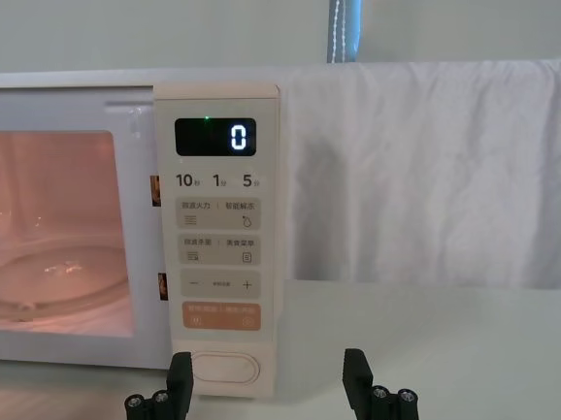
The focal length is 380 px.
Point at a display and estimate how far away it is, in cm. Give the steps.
Position in the image: (216, 136)
Edges: (175, 137), (256, 137)
Apparent span = 256 - 175 = 81 px
Real span ≈ 5.3 cm
Depth = focal length * real span / apparent span = 380 * 5.3 / 81 = 24.9 cm
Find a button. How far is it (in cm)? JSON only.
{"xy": [223, 371], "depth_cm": 30.4}
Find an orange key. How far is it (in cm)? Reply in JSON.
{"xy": [222, 314], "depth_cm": 28.7}
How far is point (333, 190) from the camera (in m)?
0.605
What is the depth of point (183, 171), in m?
0.256
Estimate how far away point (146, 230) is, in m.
0.272
